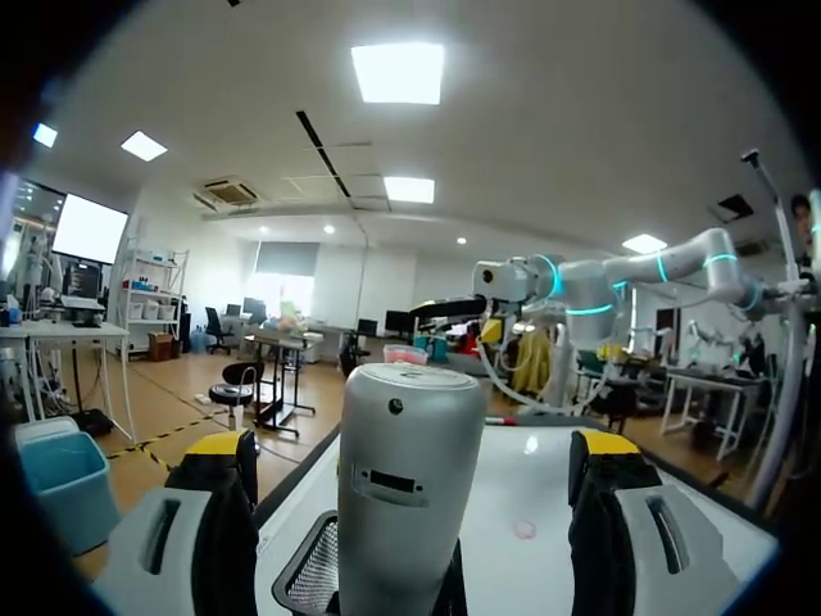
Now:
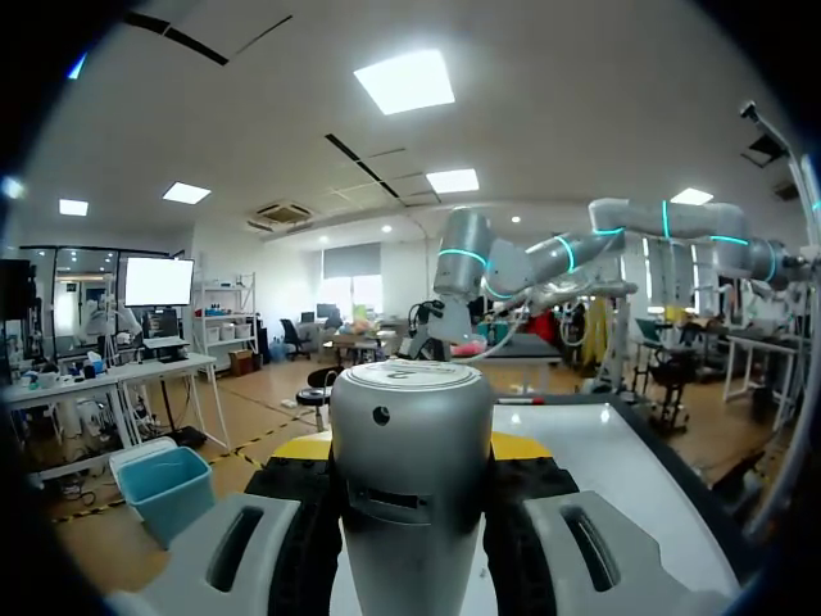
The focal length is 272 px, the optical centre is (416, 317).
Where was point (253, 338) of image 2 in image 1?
[175, 322]
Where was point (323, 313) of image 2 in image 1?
[249, 308]
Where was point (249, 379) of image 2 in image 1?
[165, 366]
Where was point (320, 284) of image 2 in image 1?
[250, 277]
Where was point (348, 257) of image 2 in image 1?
[284, 253]
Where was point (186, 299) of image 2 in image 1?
[112, 258]
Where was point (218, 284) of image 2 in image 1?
[151, 256]
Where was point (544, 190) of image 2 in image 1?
[498, 215]
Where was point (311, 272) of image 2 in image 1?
[244, 263]
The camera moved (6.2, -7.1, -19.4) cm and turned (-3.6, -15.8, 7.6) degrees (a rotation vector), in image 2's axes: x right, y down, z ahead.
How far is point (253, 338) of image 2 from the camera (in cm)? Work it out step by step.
In image 1: (175, 322)
Lens distortion: too large to triangulate
Estimated depth ≈ 421.6 cm
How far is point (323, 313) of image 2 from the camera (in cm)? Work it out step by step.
In image 1: (249, 308)
Lens distortion: too large to triangulate
Estimated depth ≈ 548.6 cm
